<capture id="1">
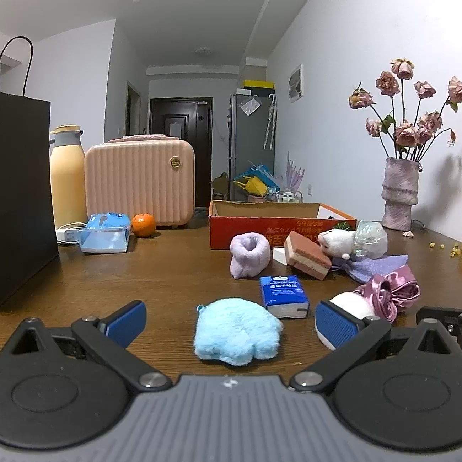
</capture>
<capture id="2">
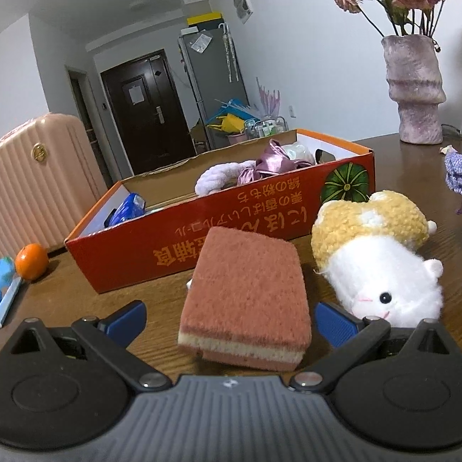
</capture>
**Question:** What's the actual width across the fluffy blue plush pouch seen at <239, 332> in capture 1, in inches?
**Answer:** 3.3 inches.

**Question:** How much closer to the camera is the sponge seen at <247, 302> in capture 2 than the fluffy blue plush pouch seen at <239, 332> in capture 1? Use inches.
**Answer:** 3.8 inches.

